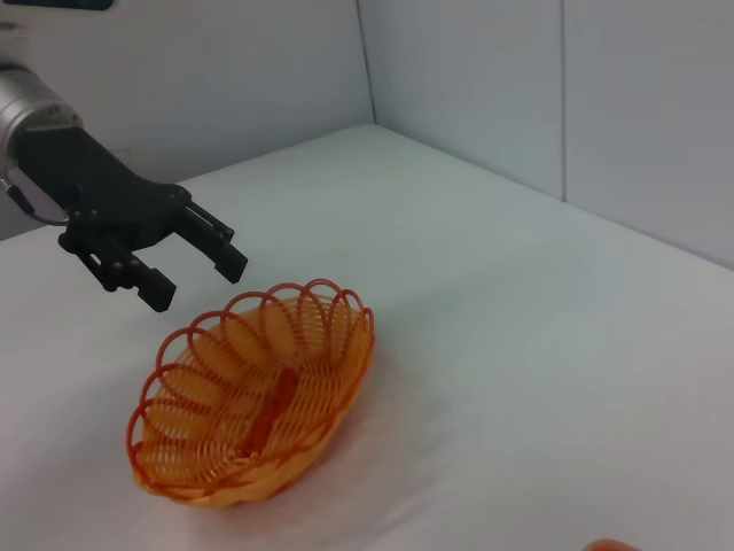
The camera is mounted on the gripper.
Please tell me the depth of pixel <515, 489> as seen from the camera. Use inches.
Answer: 14.2 in.
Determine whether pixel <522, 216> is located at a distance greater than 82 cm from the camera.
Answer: no
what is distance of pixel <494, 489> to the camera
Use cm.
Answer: Looks like 36.3 cm.
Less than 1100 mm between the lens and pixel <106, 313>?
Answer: yes
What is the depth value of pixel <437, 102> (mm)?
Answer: It's roughly 791 mm from the lens.
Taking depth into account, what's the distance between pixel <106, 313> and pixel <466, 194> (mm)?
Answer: They're about 355 mm apart.
